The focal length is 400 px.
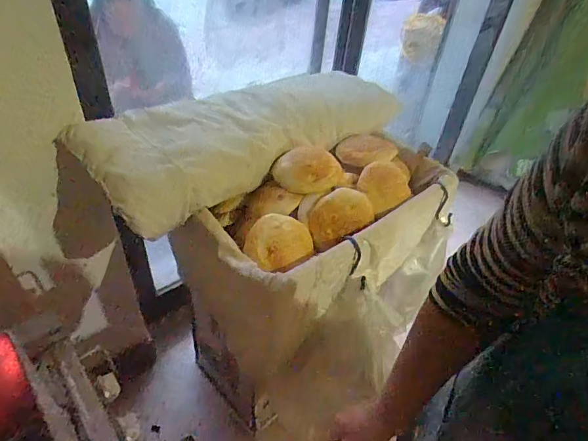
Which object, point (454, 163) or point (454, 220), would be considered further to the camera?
point (454, 163)

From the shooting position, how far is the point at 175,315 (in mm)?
1317

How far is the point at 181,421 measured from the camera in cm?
124.5

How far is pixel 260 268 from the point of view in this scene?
2.249 feet

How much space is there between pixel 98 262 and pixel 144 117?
15.59 inches

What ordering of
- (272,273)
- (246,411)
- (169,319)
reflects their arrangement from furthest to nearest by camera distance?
1. (169,319)
2. (246,411)
3. (272,273)

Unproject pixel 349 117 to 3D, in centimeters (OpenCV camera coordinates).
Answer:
(20.2, -37.6, 143.9)

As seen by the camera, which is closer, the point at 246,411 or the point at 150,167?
the point at 150,167

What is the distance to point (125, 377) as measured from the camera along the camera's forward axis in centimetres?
117.2

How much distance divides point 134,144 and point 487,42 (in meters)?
2.448

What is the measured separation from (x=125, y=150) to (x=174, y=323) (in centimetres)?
78.6

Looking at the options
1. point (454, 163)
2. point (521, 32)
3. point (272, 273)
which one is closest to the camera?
point (272, 273)

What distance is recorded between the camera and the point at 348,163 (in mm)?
880

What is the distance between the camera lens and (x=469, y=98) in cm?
238.4

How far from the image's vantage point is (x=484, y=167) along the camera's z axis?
2.115 metres

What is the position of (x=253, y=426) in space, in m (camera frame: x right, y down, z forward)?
(-0.114, 0.583, 1.121)

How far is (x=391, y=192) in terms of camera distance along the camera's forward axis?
837 millimetres

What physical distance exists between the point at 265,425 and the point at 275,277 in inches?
25.87

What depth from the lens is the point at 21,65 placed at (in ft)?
2.043

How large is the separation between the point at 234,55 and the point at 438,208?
633mm

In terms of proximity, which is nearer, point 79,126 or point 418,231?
point 79,126

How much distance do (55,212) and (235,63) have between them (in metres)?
0.566

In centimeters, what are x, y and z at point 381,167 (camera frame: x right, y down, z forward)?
(18.9, -11.4, 85.1)
